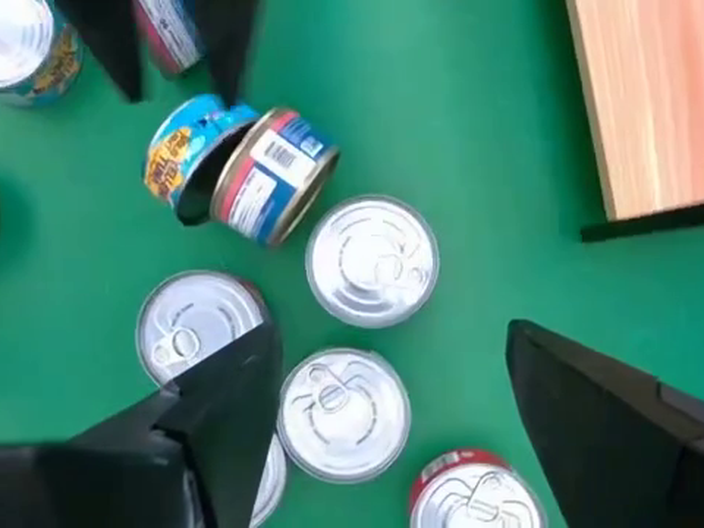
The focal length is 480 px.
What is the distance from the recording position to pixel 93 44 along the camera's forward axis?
0.657 feet

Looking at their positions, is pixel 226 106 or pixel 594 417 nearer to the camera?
pixel 594 417

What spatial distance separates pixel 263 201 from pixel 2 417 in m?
0.26

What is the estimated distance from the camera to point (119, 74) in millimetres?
210

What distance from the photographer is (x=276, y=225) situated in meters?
0.27

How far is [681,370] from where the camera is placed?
0.33m

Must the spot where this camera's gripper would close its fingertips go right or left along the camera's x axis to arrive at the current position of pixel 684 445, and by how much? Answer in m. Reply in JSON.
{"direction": "right", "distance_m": 0.030}

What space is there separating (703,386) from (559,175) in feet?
0.57

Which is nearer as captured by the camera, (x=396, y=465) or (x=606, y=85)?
(x=606, y=85)

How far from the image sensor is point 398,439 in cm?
30.2

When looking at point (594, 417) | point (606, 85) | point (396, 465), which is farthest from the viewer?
point (396, 465)

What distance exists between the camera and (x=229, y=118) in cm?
27.1

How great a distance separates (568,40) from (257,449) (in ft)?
1.21

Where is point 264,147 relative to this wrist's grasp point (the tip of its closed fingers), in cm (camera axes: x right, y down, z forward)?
(-5.8, -8.2, 15.4)

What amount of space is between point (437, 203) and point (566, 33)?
15.7cm

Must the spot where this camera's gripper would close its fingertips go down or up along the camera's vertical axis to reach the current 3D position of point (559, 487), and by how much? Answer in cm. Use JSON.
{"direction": "down", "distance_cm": 2.2}

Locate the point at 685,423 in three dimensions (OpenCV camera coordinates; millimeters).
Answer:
(43, 21, 61)

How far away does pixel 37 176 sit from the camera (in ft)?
1.16

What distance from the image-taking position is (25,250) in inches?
13.83

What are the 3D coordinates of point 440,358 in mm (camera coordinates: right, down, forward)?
(62, 66, 335)

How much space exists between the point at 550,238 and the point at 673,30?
0.15 m

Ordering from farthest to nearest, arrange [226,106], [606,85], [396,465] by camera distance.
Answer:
[396,465]
[606,85]
[226,106]

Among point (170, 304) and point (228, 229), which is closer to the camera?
point (170, 304)

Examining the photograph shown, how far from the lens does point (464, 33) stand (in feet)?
1.14

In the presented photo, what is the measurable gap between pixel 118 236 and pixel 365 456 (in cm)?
23.5

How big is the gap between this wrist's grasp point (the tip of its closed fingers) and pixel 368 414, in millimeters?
210

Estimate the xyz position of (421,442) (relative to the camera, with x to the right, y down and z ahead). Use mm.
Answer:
(48, 124, 332)
